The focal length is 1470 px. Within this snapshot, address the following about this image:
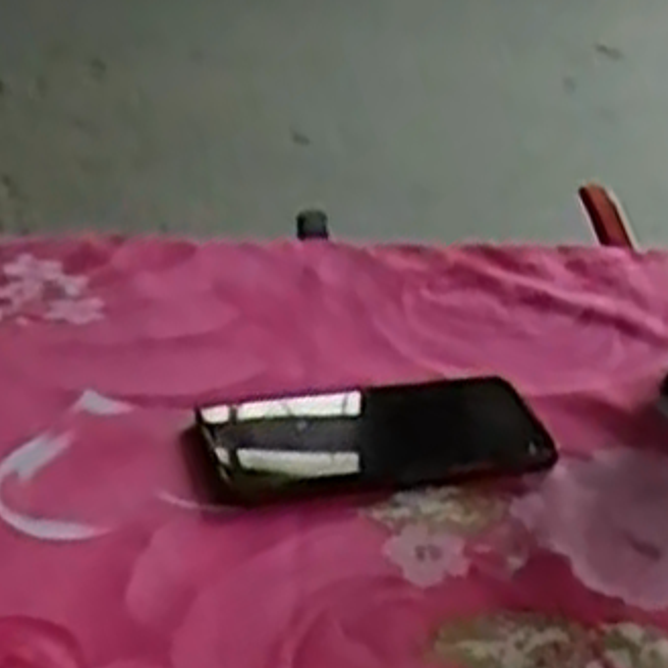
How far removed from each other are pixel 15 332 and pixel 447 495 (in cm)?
24.6

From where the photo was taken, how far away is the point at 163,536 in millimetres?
627

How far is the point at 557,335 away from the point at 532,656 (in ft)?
0.88

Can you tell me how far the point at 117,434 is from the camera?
0.69 m

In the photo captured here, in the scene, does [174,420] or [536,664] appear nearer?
[536,664]

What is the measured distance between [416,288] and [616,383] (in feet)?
0.42

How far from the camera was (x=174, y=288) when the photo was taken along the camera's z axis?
792mm

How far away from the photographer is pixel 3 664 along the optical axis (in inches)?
21.50

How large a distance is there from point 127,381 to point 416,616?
0.708ft

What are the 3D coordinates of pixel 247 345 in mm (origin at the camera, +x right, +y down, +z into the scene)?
(-44, 6, 756)

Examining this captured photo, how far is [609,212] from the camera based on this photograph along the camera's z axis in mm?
1029

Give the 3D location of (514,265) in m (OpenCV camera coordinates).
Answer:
(0.104, -0.039, 0.854)

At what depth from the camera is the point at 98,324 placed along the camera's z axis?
2.508 feet

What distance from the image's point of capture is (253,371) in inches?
29.04

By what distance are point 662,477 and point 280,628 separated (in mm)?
212

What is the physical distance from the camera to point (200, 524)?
0.63 m

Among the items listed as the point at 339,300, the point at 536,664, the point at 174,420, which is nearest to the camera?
the point at 536,664

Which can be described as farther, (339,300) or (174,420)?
(339,300)

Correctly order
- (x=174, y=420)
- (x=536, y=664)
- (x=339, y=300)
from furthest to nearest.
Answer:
(x=339, y=300) > (x=174, y=420) > (x=536, y=664)

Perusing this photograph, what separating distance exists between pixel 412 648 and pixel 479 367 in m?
0.21

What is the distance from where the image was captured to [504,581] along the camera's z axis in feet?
1.99

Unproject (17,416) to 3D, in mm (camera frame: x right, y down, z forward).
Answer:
(-150, 39, 700)
